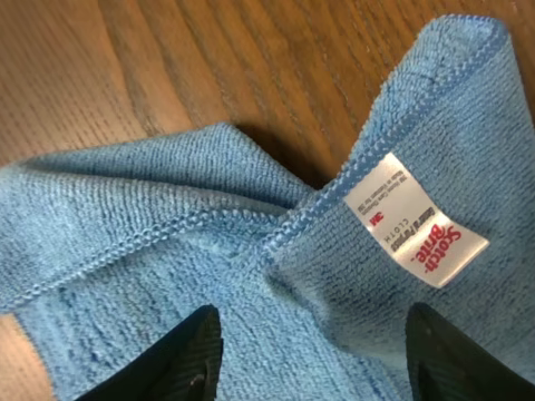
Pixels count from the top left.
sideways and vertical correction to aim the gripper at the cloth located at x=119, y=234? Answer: left 0.058 m / up 0.015 m
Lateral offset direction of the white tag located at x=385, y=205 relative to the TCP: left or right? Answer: right
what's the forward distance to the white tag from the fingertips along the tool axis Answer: 0.038 m
